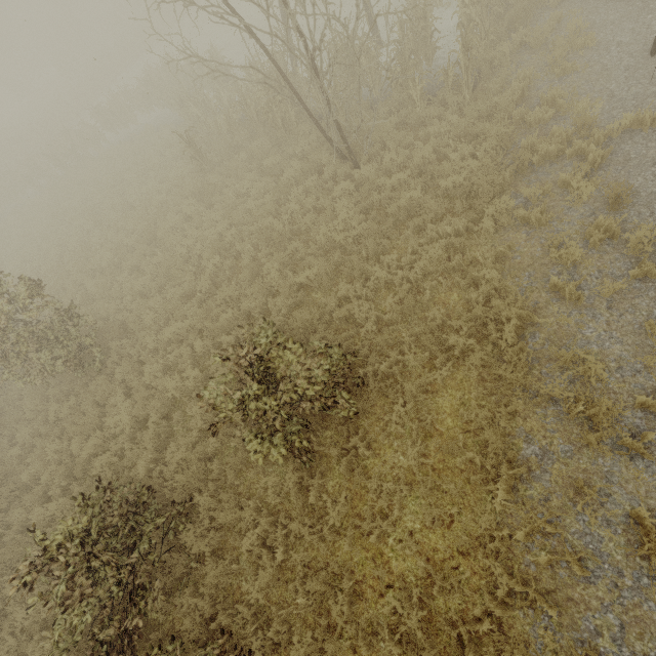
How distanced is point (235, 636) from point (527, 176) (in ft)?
32.9

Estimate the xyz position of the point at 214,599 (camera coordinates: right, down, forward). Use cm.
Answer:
(-201, 482, 583)

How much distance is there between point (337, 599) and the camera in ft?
15.5

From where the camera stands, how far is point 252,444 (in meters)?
4.95

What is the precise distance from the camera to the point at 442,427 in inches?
215

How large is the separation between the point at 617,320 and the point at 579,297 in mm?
601

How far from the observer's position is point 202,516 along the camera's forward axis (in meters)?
6.26

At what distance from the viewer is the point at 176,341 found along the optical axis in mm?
9250

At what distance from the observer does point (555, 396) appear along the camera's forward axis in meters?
4.93

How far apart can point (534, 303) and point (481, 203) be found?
243cm

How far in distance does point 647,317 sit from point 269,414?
5920 mm

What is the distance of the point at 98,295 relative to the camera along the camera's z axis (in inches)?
473

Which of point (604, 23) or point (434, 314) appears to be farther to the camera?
point (604, 23)

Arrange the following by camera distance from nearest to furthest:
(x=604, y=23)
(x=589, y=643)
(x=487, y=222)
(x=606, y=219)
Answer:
(x=589, y=643), (x=606, y=219), (x=487, y=222), (x=604, y=23)

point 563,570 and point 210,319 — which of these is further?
point 210,319

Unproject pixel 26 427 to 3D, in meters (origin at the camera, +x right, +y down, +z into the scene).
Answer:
(-9.07, 3.00, 9.86)

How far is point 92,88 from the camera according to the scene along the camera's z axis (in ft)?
101

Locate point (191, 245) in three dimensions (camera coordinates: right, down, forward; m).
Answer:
(-4.61, -2.78, 11.04)

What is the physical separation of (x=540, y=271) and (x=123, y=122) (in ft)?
86.0

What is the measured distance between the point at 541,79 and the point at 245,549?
12477 mm

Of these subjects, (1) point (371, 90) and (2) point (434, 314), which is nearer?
(2) point (434, 314)

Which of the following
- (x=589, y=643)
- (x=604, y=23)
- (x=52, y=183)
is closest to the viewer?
(x=589, y=643)

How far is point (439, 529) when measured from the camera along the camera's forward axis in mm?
4969
